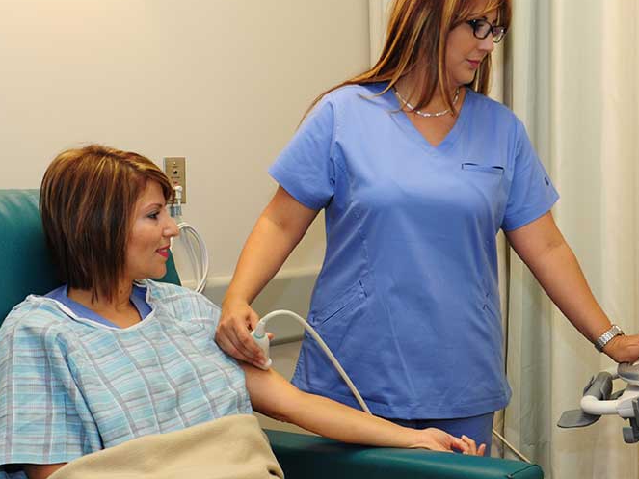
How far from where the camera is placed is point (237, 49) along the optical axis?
2.36 metres

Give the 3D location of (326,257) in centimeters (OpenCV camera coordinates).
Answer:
(1, 3, 180)

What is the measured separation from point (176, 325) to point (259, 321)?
0.14 metres

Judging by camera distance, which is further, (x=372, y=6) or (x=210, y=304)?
(x=372, y=6)

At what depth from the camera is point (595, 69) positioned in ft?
7.31

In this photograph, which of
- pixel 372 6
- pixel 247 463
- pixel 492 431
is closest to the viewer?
pixel 247 463

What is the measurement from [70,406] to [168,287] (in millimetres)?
360

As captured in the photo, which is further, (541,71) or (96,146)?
(541,71)

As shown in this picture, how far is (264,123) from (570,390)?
40.2 inches

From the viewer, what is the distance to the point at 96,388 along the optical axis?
140cm

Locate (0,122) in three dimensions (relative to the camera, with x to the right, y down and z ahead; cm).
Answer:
(-64, -23, 193)

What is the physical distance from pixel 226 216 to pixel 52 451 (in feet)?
3.53

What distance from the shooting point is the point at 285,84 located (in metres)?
2.48

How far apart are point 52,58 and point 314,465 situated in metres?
1.01

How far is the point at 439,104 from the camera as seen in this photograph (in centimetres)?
177

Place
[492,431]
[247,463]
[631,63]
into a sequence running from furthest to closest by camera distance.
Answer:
[631,63] > [492,431] > [247,463]

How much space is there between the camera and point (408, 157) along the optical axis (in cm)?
170

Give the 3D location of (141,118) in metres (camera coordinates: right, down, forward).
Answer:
(-0.40, -0.27, 2.16)

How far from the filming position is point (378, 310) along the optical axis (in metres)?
1.70

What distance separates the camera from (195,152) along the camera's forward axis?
227 cm

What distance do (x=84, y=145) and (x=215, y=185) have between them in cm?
40

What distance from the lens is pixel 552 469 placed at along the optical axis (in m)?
2.34

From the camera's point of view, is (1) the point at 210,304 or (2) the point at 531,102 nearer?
(1) the point at 210,304
